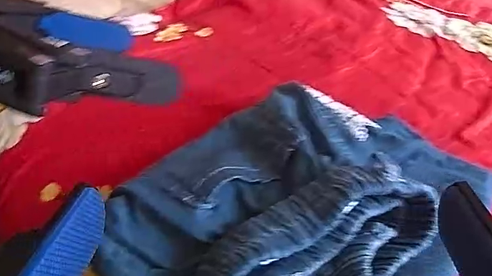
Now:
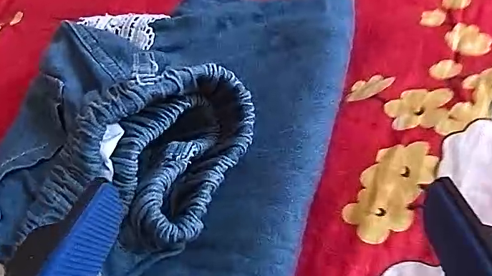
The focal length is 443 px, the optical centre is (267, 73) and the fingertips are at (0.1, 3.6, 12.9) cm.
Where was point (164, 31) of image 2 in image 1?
[373, 137]
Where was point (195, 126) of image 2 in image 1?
[390, 218]
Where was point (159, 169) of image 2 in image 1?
[369, 237]
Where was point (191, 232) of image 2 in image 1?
out of view
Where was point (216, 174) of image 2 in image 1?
[405, 257]
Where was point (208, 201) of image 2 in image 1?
[394, 271]
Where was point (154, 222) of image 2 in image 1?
[361, 269]
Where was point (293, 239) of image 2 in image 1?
out of view
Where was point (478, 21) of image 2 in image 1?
out of view
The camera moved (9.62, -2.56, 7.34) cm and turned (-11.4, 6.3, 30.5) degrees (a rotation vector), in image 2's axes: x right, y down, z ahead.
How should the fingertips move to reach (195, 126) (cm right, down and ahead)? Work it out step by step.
Same point in image 1: (390, 218)
Lens distortion: too large to triangulate
Estimated depth ≈ 17.5 cm
Right of the camera = (x - centre x) * depth / focal length = (195 - 267) * 17.5 / 443 = -2.8 cm
Down from the camera = (y - centre y) * depth / focal length = (126 - 73) * 17.5 / 443 = 2.1 cm
Offset = (right, down, depth) - fingertips = (-2.8, 2.1, 17.5) - (0.1, 3.6, 12.9) = (-2.9, -1.5, 4.6) cm
Between the fingers? no
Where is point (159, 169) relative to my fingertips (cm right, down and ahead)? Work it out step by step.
Same point in image 1: (369, 237)
Lens distortion: too large to triangulate
Estimated depth ≈ 15.9 cm
Right of the camera ≈ -4.0 cm
Down from the camera ≈ 3.6 cm
Offset = (right, down, depth) - fingertips = (-4.0, 3.6, 15.9) - (0.1, 3.6, 12.9) = (-4.1, 0.0, 3.0) cm
Between the fingers? no
